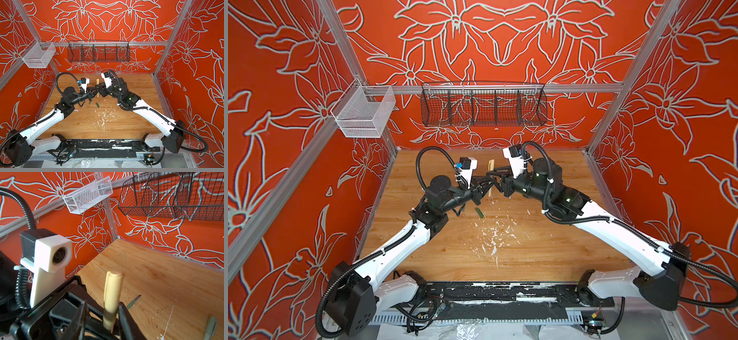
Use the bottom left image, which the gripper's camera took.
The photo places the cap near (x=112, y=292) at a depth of 3 in.
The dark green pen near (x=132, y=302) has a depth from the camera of 17 in.
